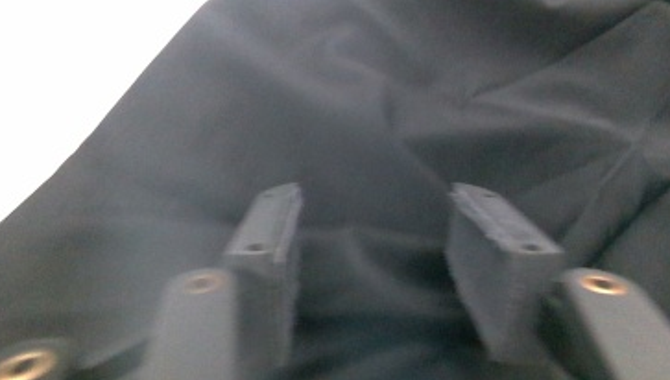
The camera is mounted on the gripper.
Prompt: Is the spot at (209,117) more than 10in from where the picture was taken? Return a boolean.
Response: false

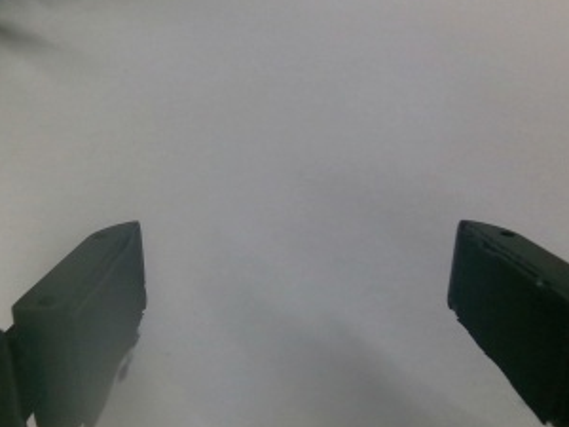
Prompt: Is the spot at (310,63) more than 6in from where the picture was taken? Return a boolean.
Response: true

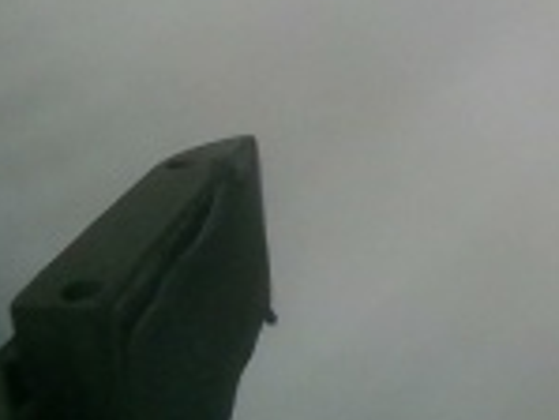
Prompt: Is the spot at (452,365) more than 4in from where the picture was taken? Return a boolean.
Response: true

